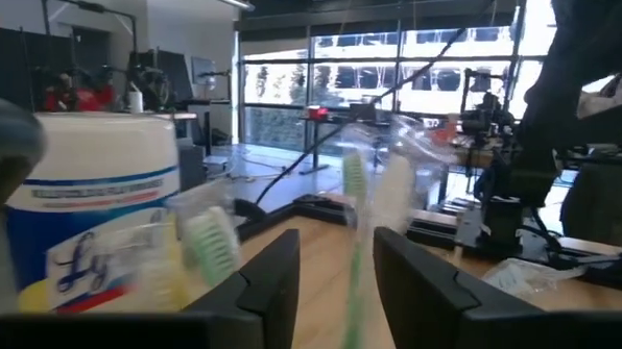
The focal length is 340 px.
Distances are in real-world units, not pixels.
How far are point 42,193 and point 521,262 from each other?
55.5 centimetres

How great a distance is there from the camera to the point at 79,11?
388.0cm

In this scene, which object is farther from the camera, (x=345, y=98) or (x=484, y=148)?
(x=345, y=98)

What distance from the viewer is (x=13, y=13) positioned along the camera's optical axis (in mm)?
3586

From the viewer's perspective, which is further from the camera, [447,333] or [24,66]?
[24,66]

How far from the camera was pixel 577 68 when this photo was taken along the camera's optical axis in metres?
0.180

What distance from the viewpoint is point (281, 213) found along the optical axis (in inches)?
25.50

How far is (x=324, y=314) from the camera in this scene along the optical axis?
372 mm

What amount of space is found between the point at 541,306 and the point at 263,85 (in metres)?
5.262

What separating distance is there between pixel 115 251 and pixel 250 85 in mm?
5468

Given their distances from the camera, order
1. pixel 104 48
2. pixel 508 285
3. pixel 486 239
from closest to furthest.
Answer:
pixel 508 285
pixel 486 239
pixel 104 48

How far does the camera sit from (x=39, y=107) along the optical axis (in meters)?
3.569

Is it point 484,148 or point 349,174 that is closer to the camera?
point 349,174

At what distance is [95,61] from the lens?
13.167 feet

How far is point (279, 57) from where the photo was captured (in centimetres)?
515.1

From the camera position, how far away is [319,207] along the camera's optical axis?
0.688 m

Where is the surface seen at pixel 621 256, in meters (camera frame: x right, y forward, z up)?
(0.420, 0.454, -0.112)

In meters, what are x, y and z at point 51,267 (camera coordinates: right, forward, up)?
(-0.154, 0.197, -0.055)

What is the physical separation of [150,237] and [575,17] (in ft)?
1.513

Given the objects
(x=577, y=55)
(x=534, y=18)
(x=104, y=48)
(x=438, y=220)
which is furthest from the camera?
(x=104, y=48)

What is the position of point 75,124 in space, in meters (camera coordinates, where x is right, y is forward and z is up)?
(-0.135, 0.191, 0.029)

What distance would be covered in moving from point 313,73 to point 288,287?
16.741 ft

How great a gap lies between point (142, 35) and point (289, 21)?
202.8 cm
